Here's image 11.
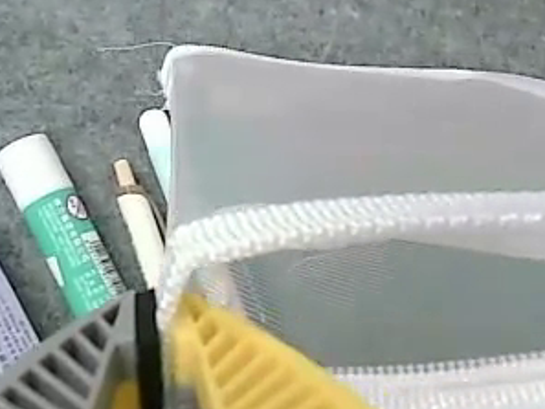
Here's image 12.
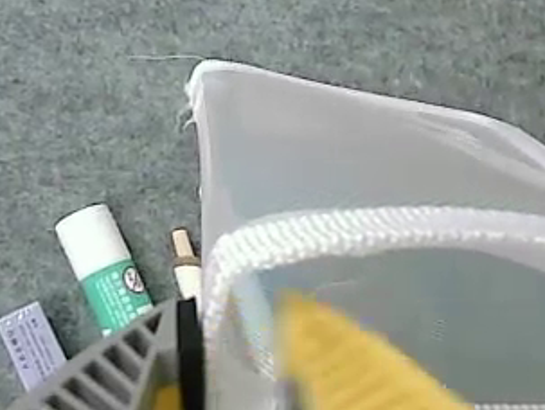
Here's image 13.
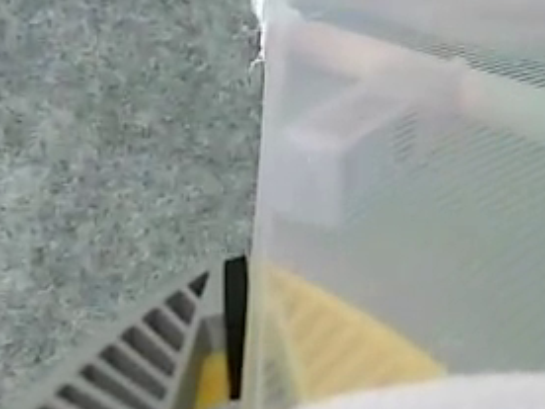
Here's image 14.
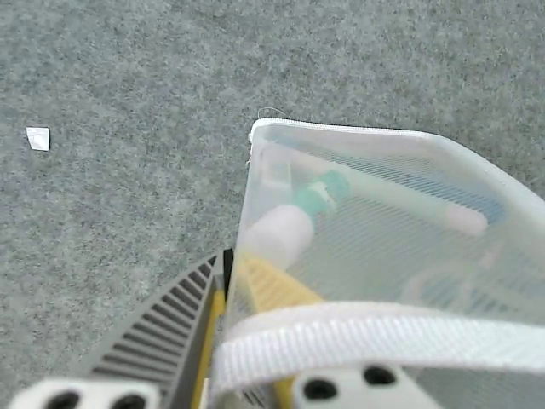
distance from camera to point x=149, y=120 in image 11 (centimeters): 30.4
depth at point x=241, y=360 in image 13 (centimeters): 9.4
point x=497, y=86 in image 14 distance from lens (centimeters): 27.9
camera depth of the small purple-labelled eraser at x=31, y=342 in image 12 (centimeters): 26.7
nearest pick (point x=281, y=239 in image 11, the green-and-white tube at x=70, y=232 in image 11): point x=281, y=239 in image 11
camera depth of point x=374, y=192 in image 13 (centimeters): 18.8
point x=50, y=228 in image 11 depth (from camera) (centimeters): 27.1
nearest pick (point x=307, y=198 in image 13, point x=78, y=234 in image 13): point x=307, y=198 in image 13
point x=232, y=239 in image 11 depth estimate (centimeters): 12.8
